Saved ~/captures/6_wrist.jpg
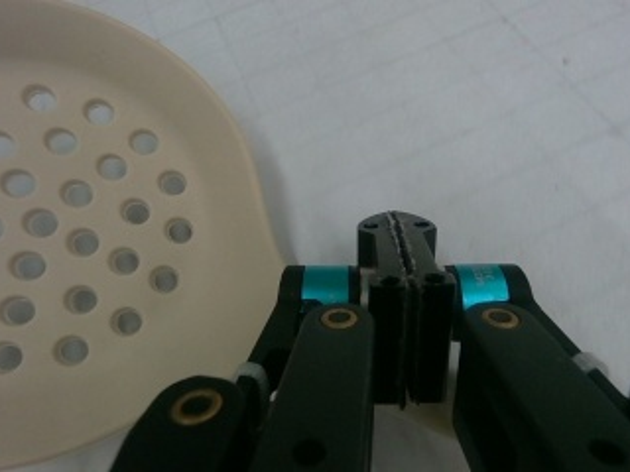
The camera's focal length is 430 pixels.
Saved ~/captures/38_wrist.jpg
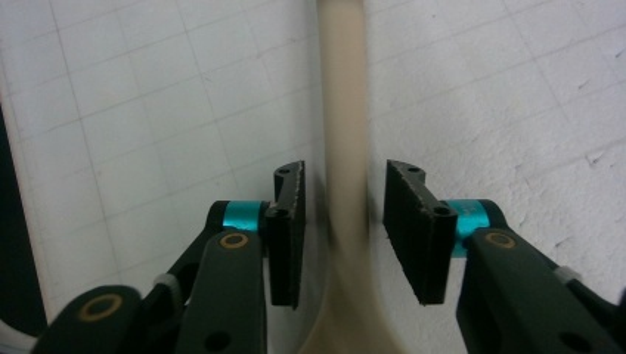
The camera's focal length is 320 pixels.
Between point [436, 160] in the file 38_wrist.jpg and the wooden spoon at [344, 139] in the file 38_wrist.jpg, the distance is 3.5 cm.
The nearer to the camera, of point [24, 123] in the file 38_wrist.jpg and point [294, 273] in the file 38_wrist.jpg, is point [294, 273] in the file 38_wrist.jpg.
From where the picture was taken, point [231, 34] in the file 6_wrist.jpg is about 16.6 cm away.
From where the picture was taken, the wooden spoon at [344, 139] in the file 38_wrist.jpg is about 10.2 cm away.
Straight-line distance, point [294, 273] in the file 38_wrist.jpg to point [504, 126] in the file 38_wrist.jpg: 9.1 cm.
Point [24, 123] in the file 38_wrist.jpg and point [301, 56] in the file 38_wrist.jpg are 10.7 cm apart.
